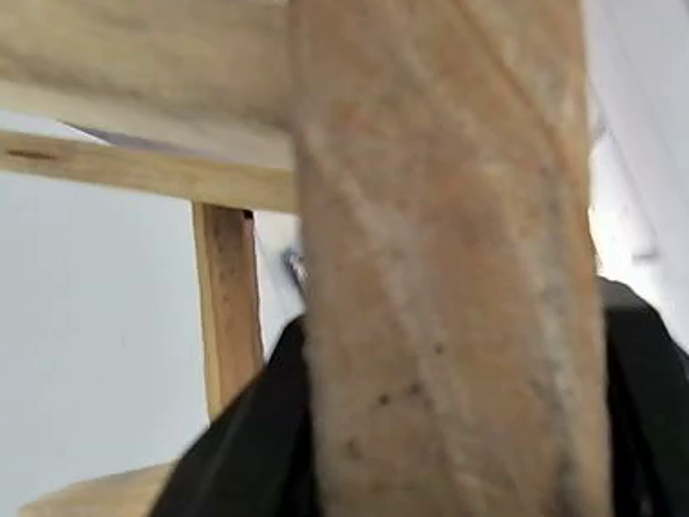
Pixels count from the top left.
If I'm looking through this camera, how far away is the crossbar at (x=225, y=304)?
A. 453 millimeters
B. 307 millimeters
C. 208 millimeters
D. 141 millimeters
D
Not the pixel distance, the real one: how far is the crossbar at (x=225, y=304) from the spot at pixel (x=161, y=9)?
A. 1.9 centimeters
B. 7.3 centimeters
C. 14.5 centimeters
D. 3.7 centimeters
B
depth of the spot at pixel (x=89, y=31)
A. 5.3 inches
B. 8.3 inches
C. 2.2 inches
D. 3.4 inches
D
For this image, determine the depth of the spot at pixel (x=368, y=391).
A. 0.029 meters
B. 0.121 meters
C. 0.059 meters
C
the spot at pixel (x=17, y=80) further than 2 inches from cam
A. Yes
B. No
A
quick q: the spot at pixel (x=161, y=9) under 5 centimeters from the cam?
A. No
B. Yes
A
